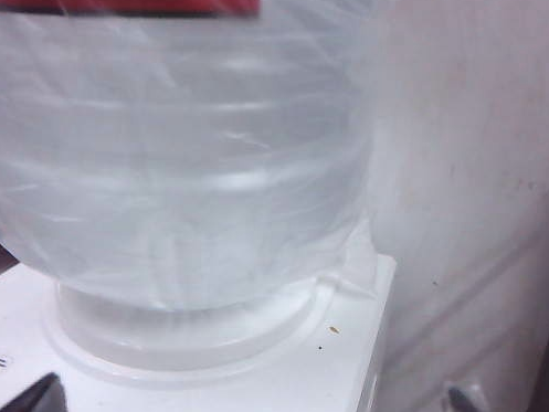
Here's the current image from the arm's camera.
How far away does the point at (101, 194) sit from the point where this was shot?
Answer: Approximately 23.8 cm
How far away does the point at (518, 166) sit from the point where this was shot?
Answer: Approximately 40.6 cm
How far away does the point at (359, 122) sit from the point where this was shot?
Answer: Approximately 27.1 cm
How far away does the point at (299, 223) sit from the point where this was shot?
Answer: Approximately 27.4 cm
